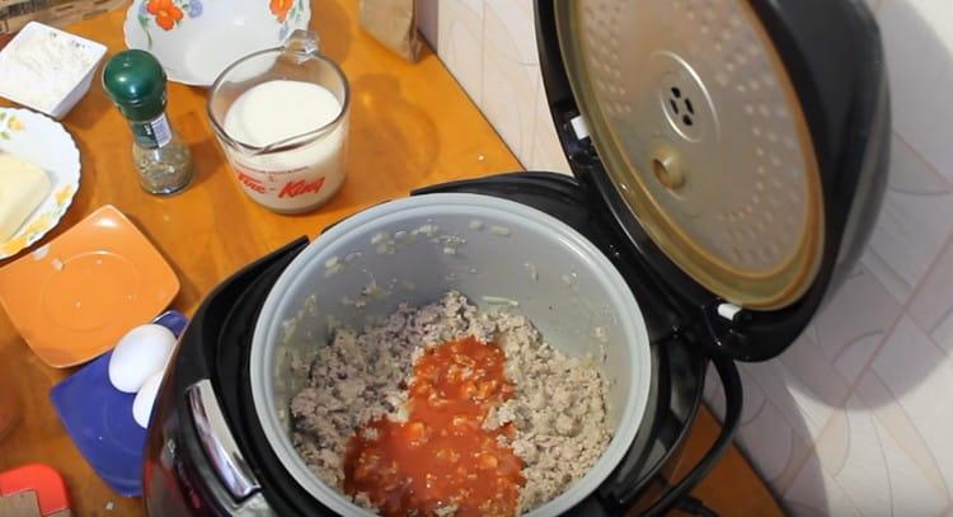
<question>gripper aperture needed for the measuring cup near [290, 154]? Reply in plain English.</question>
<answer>To fit around the measuring cup near [290, 154], the fingers should spread 3.8 inches.</answer>
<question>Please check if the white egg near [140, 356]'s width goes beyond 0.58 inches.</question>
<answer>yep</answer>
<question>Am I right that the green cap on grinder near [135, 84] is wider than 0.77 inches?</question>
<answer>yep</answer>
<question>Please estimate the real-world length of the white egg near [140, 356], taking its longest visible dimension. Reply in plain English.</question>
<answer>Judging from the image, the white egg near [140, 356] is about 2.1 inches long.</answer>
